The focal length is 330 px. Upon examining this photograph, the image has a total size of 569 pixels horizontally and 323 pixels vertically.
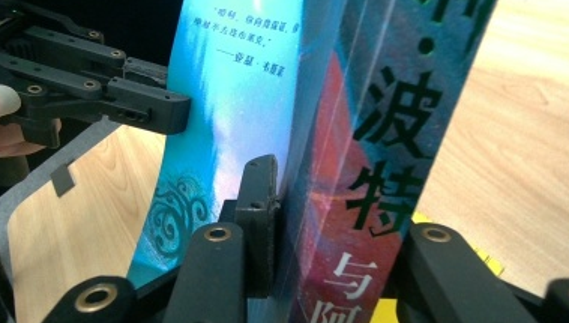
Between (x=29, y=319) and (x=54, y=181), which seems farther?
(x=54, y=181)

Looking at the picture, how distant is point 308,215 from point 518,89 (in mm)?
254

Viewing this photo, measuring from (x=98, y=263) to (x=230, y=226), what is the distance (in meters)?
0.262

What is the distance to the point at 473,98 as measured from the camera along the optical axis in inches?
9.94

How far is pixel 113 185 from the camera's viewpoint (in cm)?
32.7

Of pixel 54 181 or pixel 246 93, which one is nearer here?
pixel 246 93

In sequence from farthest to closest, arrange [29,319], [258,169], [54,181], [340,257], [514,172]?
[54,181]
[29,319]
[514,172]
[258,169]
[340,257]

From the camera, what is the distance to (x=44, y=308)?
0.264 meters

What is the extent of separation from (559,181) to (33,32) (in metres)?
0.315

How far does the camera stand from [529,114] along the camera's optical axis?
0.758 ft

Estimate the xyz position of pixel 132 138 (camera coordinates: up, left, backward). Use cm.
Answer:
(2.5, 17.0, -36.0)

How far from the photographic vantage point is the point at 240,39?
0.506 feet

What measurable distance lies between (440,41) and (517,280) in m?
0.184

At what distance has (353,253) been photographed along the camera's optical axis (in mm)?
65

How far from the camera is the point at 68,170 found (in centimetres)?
36.4

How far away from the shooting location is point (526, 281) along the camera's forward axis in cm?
17.7

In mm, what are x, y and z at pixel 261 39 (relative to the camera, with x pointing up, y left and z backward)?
(55, 10, -148)

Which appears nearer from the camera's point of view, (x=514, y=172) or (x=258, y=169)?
(x=258, y=169)

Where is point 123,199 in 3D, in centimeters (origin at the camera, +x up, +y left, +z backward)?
(-3.6, 15.6, -31.1)

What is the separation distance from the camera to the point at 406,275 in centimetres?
6.9

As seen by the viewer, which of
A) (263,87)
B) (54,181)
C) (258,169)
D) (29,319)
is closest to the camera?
(258,169)

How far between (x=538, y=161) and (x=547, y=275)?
74mm

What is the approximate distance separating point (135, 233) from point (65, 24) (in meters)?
0.172
